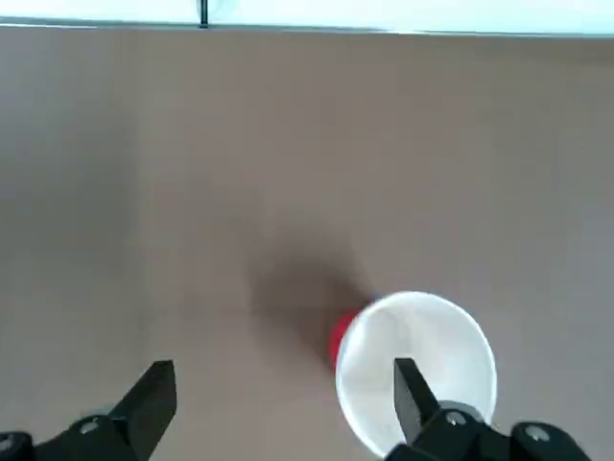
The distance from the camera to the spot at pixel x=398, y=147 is 11 in.
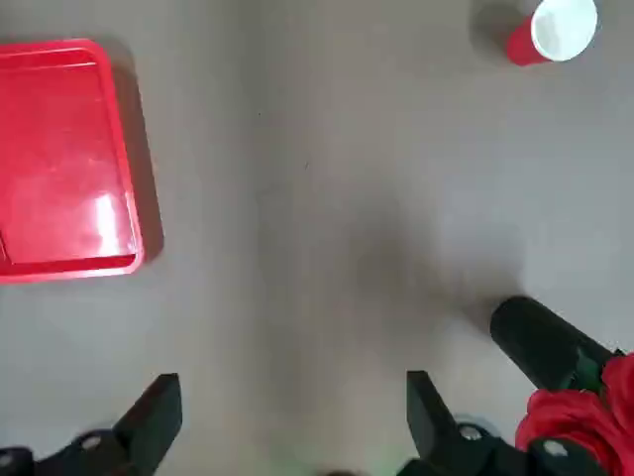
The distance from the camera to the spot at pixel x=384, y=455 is 27 in.
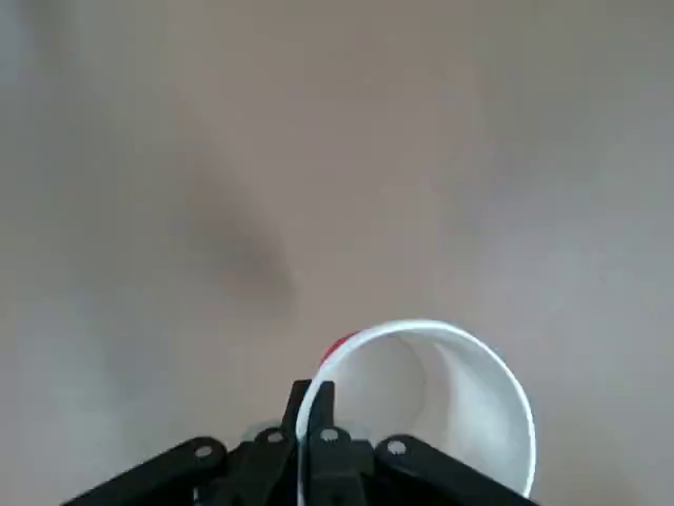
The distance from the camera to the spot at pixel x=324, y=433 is 4 in.
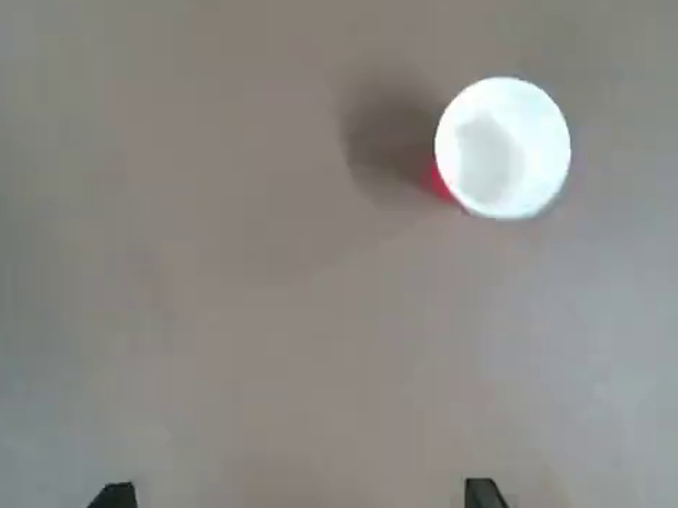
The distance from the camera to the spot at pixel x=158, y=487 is 15 in.
